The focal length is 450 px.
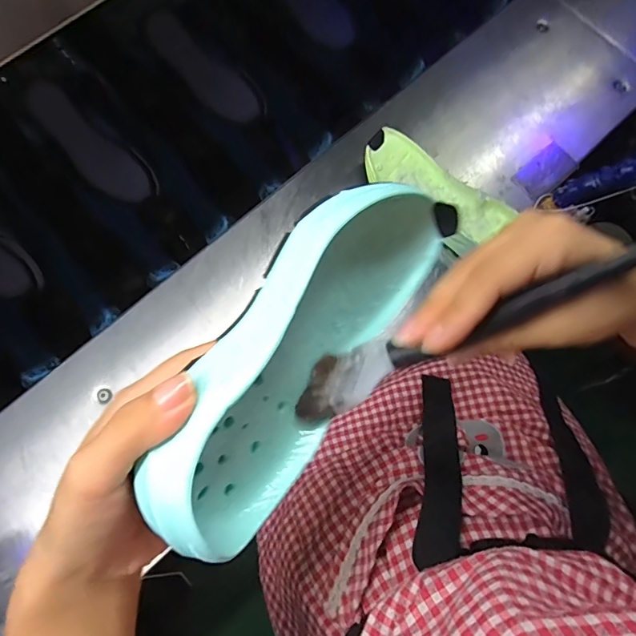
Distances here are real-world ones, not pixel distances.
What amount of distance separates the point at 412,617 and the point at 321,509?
0.179 metres

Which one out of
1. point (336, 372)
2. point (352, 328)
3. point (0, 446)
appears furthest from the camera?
point (0, 446)

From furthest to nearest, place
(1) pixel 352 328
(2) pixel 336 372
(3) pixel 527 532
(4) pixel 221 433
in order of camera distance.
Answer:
(3) pixel 527 532
(1) pixel 352 328
(2) pixel 336 372
(4) pixel 221 433

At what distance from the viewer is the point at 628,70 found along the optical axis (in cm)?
65.5

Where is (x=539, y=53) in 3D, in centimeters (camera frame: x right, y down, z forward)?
(31.9, -38.2, 64.5)

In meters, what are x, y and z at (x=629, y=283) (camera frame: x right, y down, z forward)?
(0.142, -0.015, 0.203)

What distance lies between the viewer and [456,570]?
27.2 centimetres

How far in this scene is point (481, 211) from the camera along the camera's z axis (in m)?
0.542

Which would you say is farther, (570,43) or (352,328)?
(570,43)

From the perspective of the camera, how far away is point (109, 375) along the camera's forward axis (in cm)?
50.7

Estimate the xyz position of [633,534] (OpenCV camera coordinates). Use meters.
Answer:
(0.287, 0.197, 0.406)

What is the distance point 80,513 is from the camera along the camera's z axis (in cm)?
16.9

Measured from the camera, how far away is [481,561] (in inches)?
10.55

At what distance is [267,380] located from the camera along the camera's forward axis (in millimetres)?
206

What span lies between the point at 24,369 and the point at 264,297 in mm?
506

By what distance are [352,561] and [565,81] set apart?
67.0 centimetres

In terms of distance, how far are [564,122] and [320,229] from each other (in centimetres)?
57.5

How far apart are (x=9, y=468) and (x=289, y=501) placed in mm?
306

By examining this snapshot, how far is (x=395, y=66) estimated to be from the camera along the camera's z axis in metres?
0.698

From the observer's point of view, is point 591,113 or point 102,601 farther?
point 591,113

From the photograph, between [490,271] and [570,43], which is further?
[570,43]

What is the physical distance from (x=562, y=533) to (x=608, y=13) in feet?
2.467

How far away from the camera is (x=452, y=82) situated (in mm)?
613
